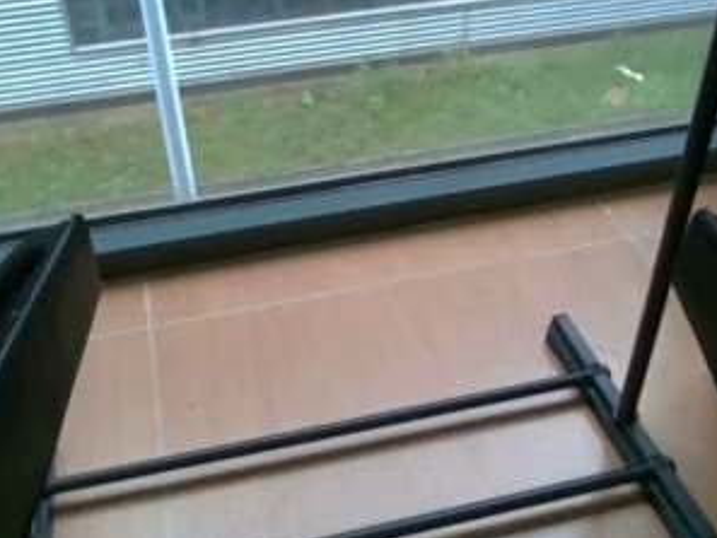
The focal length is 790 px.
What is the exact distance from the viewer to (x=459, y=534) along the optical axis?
902 millimetres

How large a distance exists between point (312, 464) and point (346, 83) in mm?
615

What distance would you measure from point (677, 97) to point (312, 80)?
68.9 cm

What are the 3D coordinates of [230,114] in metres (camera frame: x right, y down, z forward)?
(-0.206, -0.246, 1.247)

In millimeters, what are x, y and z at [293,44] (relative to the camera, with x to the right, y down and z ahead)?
(-103, -346, 1214)

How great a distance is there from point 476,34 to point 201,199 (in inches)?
20.60

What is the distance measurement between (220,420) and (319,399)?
0.134 m

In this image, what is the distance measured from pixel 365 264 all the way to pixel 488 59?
1.302 ft

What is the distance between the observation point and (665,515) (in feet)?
2.980

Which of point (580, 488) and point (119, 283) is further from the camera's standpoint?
point (119, 283)

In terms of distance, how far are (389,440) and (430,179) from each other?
52.0cm

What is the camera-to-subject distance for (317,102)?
4.177 ft

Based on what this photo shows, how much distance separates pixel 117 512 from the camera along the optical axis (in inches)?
36.42

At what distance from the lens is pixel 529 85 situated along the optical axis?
136.3cm

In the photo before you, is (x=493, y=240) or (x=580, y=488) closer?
(x=580, y=488)

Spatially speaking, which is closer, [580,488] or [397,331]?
[580,488]

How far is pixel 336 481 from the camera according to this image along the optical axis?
960 millimetres

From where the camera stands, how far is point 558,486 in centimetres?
92.1

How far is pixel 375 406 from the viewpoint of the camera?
1.054 metres

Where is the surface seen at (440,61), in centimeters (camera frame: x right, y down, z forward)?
(13.0, -34.0, 129.5)

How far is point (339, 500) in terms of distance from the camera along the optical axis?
3.075ft
